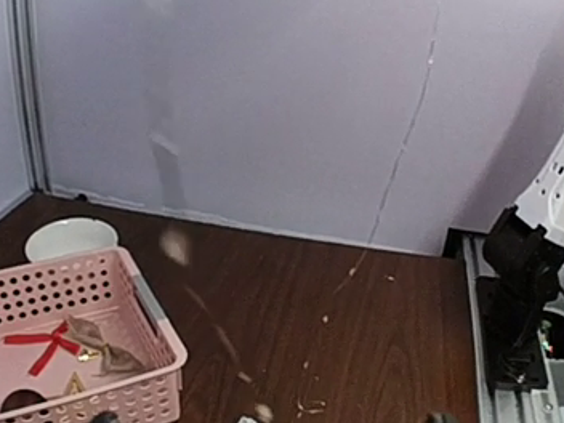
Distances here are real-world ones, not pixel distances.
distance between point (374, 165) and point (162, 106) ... 0.34 m.
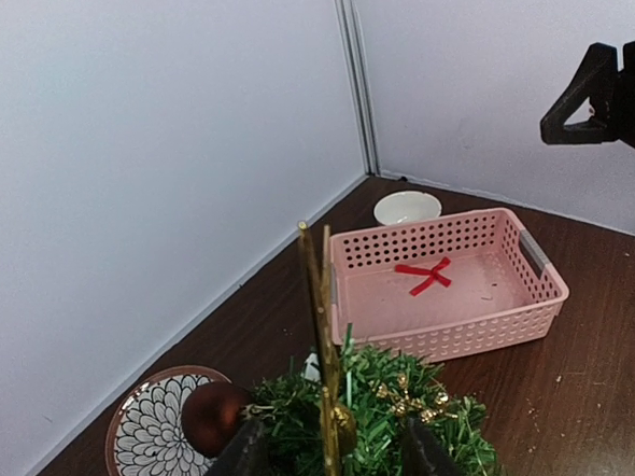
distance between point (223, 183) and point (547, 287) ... 0.52 m.
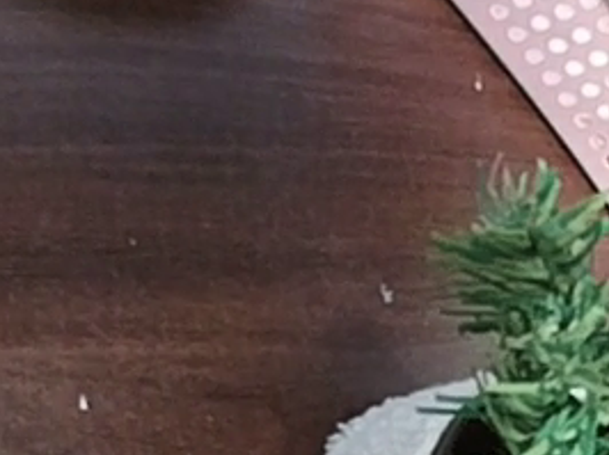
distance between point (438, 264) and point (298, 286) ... 0.08 m.
